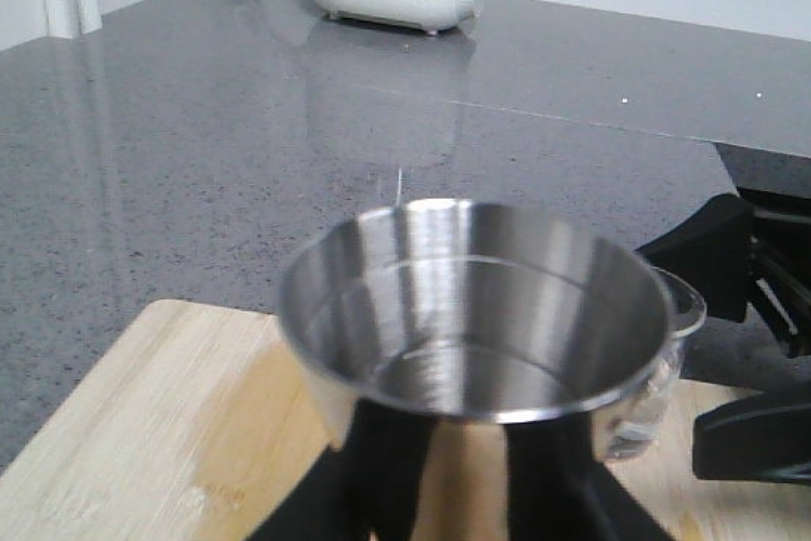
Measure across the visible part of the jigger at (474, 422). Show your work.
Actual size ≈ 3.8 cm
Opposite edges: (345, 465), (658, 363)
Size in the image = sqrt((658 - 345)^2 + (465 - 363)^2) = 329 px
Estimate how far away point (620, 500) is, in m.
0.093
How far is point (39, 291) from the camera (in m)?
0.344
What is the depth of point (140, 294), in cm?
35.3
